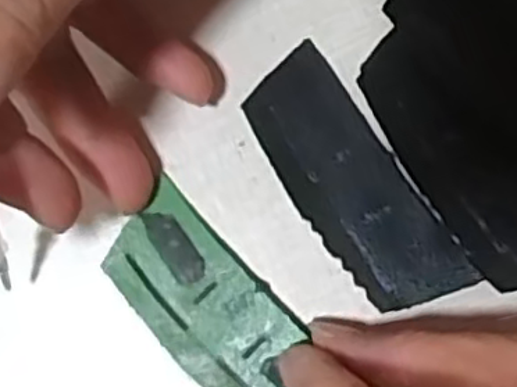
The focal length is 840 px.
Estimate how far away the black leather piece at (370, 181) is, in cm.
21.8
